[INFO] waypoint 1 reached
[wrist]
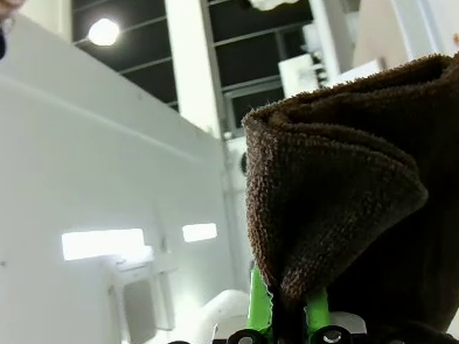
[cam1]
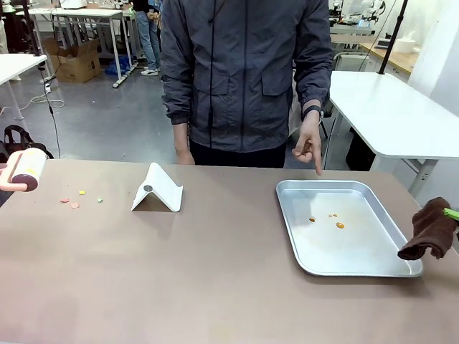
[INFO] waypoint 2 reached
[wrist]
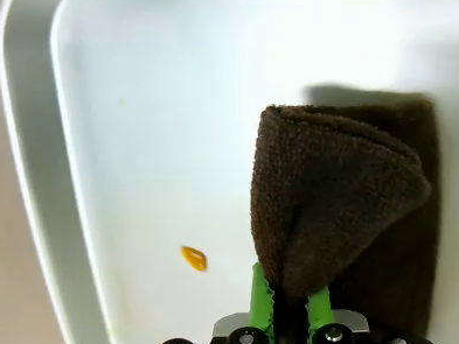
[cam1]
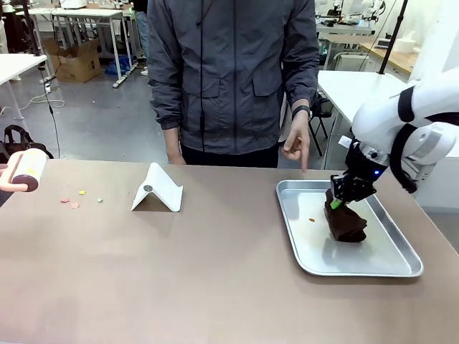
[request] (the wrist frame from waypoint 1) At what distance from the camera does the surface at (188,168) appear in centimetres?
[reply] 495.9
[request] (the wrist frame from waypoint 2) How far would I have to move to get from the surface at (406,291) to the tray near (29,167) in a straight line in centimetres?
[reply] 18.8
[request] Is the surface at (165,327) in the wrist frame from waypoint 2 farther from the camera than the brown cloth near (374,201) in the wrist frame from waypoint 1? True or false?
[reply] True.
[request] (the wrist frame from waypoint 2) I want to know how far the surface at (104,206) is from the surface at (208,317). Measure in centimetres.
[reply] 8.2
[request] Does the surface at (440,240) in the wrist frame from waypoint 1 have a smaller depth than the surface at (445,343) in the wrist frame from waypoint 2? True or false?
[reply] True.
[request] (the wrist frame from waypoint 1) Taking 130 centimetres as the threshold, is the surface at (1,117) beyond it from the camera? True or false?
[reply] True.
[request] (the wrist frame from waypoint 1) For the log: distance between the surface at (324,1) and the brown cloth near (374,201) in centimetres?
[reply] 215.7
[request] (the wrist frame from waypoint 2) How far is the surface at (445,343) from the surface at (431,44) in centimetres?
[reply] 13.5
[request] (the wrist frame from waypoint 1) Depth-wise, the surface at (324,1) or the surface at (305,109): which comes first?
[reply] surface at (305,109)
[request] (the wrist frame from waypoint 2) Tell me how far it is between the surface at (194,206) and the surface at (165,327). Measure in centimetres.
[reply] 8.6
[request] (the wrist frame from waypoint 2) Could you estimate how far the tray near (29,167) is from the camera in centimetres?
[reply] 20.4
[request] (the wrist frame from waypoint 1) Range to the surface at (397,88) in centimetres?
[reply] 11.4
